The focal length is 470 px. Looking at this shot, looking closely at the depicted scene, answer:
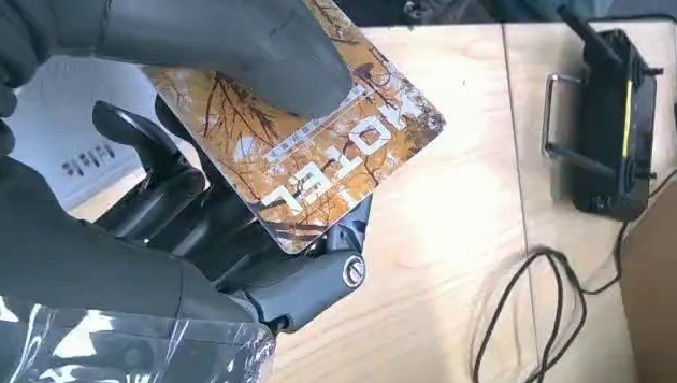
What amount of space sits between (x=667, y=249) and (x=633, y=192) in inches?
5.00

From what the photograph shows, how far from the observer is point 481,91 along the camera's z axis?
0.40 metres

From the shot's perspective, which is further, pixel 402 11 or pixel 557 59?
pixel 402 11

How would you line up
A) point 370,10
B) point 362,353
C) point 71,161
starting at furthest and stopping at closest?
point 370,10 > point 362,353 > point 71,161

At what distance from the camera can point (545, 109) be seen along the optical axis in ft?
1.47

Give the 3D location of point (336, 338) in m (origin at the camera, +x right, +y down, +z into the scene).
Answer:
(-0.001, 0.101, 0.325)

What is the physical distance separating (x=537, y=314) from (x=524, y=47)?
0.26 m

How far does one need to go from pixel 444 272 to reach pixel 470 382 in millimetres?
107

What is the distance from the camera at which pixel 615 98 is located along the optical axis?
0.42 metres

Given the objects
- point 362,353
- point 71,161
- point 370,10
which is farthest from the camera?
point 370,10

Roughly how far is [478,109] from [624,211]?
0.600ft

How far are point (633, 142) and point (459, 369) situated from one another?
25.4 cm

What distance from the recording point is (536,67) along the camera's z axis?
43.6cm

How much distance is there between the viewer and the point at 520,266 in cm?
44.0

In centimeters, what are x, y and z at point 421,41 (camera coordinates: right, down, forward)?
(6.4, -11.5, 35.2)

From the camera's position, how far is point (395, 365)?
35.8 centimetres

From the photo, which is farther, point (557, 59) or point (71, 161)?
point (557, 59)

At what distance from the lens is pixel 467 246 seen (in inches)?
15.61

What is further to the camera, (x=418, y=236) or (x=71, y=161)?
(x=418, y=236)

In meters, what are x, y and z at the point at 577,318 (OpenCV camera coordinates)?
(0.253, 0.135, 0.501)

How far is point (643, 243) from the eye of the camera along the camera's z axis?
528mm

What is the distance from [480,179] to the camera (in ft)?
1.31

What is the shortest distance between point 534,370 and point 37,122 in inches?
18.31
